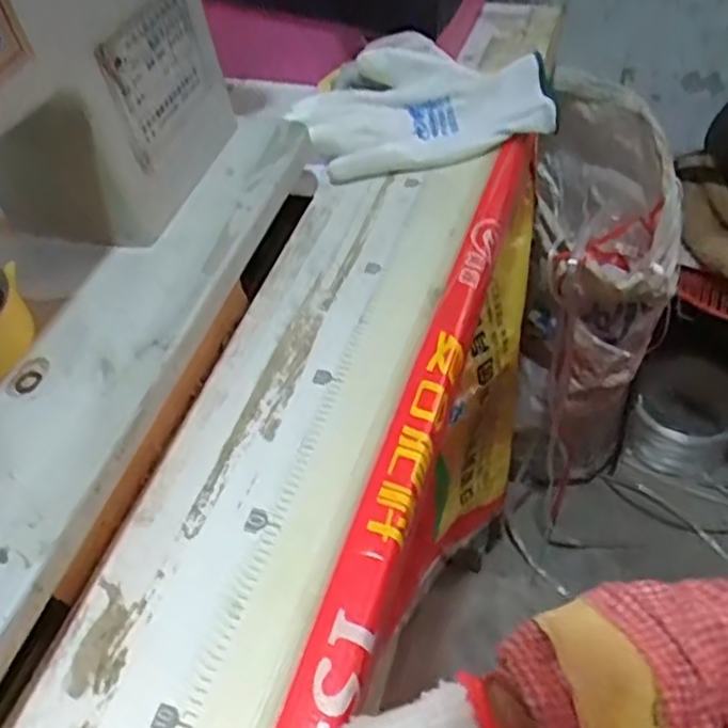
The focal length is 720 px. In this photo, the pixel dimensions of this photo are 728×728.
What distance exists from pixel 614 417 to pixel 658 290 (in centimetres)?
32.6

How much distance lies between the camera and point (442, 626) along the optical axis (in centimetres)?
105.7

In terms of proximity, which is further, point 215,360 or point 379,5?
point 379,5

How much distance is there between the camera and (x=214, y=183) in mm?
487

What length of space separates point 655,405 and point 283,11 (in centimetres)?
97.5

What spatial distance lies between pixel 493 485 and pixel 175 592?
0.600 meters

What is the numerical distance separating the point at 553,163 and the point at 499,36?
0.630ft

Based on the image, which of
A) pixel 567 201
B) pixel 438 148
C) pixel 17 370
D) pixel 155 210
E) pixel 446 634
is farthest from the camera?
pixel 446 634

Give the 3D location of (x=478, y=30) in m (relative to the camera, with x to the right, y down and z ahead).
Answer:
(0.112, -0.325, 0.706)

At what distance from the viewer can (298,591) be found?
1.142 feet

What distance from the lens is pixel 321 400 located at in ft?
1.412

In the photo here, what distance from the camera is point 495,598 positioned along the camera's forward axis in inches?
42.44

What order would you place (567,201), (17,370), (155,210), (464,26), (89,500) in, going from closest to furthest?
(89,500) < (17,370) < (155,210) < (464,26) < (567,201)

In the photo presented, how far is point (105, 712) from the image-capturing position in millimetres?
323

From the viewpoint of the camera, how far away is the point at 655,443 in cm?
120.6

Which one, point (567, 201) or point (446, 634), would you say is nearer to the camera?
point (567, 201)

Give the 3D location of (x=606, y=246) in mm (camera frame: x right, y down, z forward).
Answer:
(256, -125, 764)

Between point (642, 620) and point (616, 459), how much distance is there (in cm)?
102.8

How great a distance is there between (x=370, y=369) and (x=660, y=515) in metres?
0.933

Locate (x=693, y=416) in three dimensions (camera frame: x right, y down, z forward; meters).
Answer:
(0.591, 0.095, 1.298)

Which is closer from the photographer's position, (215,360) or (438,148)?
(215,360)

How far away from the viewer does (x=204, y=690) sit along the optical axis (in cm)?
32.5

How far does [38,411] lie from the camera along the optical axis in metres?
0.372
